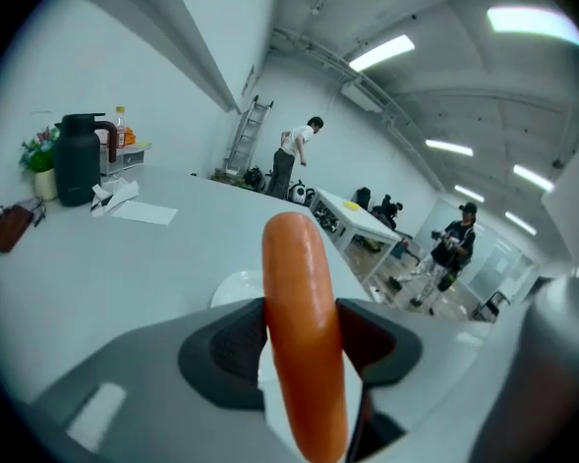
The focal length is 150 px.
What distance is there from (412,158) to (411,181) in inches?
32.36

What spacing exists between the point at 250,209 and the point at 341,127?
378.6 centimetres

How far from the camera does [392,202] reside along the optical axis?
4468 millimetres

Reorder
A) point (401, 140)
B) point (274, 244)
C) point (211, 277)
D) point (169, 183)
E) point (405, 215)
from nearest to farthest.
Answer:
point (274, 244), point (211, 277), point (169, 183), point (401, 140), point (405, 215)

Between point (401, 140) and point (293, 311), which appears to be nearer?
point (293, 311)

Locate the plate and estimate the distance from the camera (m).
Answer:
(233, 287), 0.225 m

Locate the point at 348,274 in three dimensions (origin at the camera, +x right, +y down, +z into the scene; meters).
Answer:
(0.169, 0.126, 0.401)

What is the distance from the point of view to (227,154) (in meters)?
2.756

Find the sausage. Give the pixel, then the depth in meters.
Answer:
(301,339), 0.068 meters

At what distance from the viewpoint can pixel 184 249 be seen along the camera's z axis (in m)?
0.262

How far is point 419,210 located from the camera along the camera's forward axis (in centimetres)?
504.1

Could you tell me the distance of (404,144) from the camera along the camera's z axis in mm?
3321

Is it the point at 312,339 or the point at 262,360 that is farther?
the point at 262,360

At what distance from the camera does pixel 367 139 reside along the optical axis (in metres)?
3.270

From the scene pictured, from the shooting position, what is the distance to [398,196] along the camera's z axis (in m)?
4.399

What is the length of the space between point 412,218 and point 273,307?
23.950 feet

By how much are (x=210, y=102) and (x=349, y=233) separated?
6.244 ft

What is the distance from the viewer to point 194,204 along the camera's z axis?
1.314ft

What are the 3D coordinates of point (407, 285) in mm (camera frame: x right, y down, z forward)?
(1930, 915, 1970)
